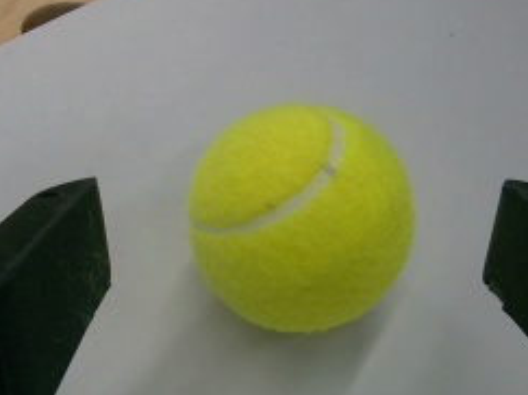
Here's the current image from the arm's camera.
the tennis ball how wide
(Unit: mm) Roughly is fine.
=> 61
Distance of the tennis ball from the lens (mm)? Roughly is fine.
=> 111
